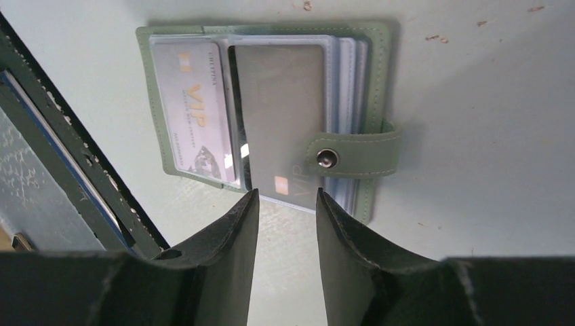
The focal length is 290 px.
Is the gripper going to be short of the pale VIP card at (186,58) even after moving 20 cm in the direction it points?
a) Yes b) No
b) No
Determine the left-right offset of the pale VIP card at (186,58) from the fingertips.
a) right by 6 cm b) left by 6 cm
b) left by 6 cm
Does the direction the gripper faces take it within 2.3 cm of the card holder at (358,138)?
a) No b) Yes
a) No
